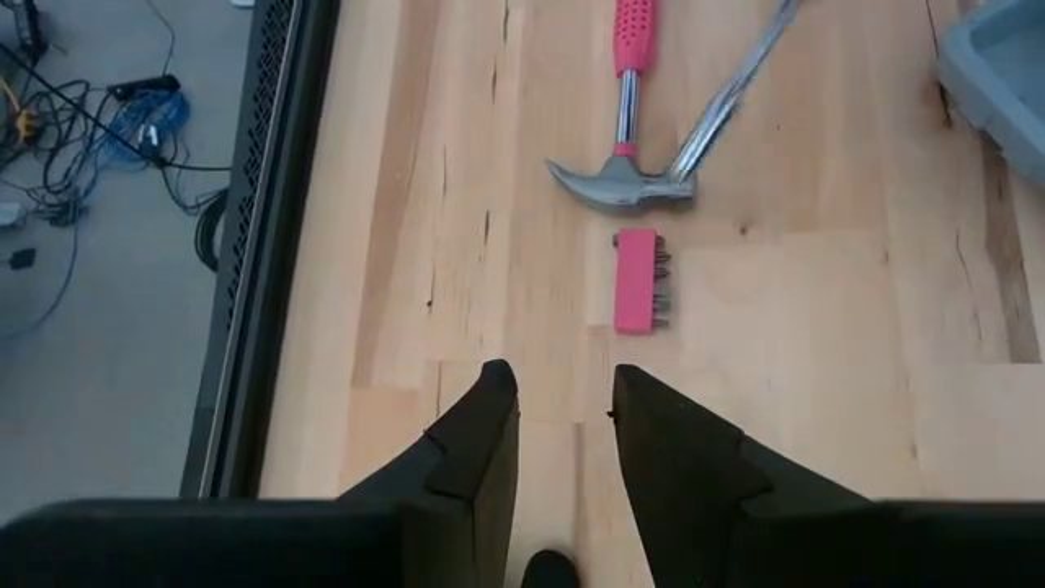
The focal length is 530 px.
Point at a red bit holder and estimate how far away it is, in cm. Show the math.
Pixel: (644, 302)
Edge pixels: (642, 229), (642, 334)
Span in pixels = 334 - 229 = 105 px
True span ≈ 5.0 cm
Depth = focal length × true span / span in pixels = 530 × 5.0 / 105 = 25.2 cm
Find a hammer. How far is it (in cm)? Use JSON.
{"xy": [622, 190], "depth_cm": 25.3}
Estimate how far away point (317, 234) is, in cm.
32.6
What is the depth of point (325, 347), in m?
0.303
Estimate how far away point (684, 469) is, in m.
0.072
